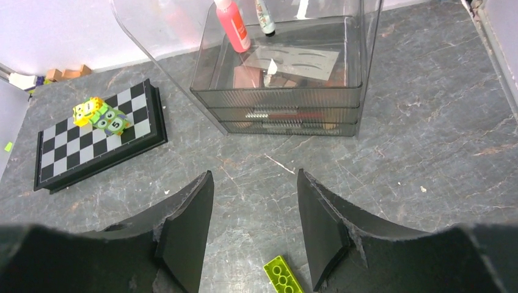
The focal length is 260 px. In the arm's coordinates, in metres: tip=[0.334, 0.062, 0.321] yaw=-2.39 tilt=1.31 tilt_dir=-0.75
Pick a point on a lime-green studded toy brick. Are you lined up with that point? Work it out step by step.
Lime-green studded toy brick: at (279, 274)
Going straight down, the gripper lands at: (310, 233)
Error right in the image ≈ -0.048 m
Error up in the image ≈ -0.060 m
Image right, in the arm's axes = (cos(yaw), sin(yaw)) = (cos(-2.39), sin(-2.39)) = (-0.731, -0.683)
Image up, in the arm's axes = (-sin(yaw), cos(yaw)) = (0.683, -0.731)
Move = error right * image right + error up * image up = -0.048 * (-0.731, -0.683) + (-0.060) * (0.683, -0.731) = (-0.006, 0.077) m
Target = tip + move = (0.334, 0.062) + (-0.006, 0.077) = (0.328, 0.139) m
Distance to move = sqrt((-0.006)^2 + 0.077^2) = 0.077 m
Lined up (within 0.02 m)? 0.077 >= 0.02, so no
